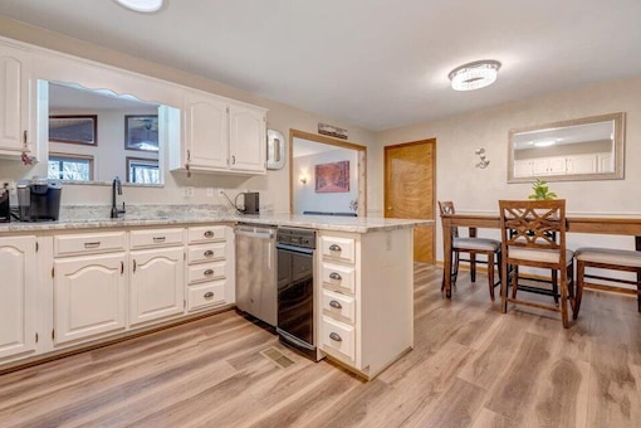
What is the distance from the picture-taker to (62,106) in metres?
1.99

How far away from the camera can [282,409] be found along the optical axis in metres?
1.43

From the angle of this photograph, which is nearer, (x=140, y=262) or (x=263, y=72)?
(x=140, y=262)

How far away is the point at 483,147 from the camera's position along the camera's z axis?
14.1 ft

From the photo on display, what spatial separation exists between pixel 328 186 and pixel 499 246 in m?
4.55

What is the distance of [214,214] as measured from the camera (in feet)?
9.72

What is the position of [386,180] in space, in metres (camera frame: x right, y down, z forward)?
(1.12, -0.60, 5.33)

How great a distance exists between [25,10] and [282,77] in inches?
79.2

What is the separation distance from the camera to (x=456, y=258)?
3.39m

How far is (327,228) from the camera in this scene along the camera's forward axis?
175 cm

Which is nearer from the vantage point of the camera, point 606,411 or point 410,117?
point 606,411

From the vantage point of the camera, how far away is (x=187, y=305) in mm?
2251

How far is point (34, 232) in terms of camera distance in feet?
5.07

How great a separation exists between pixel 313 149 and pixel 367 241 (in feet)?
19.3

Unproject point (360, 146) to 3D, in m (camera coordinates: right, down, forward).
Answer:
(0.63, -1.15, 5.04)

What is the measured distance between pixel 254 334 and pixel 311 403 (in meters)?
0.83

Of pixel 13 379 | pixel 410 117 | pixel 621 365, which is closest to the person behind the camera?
pixel 13 379

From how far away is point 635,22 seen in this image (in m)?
2.33

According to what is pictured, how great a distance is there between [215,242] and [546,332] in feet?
8.66

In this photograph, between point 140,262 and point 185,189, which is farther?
point 185,189

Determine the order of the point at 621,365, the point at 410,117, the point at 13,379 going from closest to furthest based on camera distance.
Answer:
the point at 13,379, the point at 621,365, the point at 410,117

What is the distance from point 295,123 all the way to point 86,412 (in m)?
3.50

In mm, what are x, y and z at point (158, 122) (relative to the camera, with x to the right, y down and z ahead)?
(-1520, -851, 2552)
